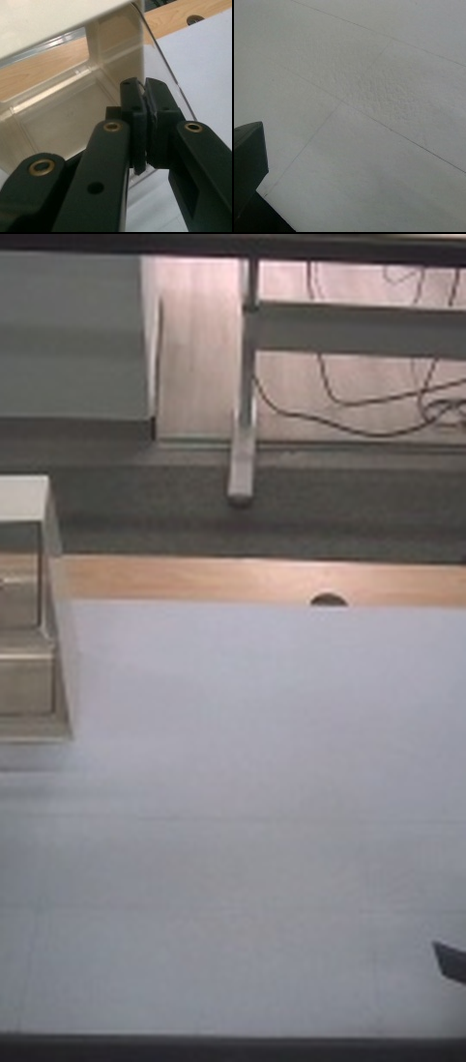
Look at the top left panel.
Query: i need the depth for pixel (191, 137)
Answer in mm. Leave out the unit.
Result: 74
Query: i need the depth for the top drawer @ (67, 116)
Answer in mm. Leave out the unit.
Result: 241
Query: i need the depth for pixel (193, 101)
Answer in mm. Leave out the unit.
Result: 382
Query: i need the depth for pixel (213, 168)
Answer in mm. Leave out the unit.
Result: 60
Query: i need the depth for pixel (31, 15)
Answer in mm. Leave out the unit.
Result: 119
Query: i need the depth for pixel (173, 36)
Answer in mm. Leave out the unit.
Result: 450
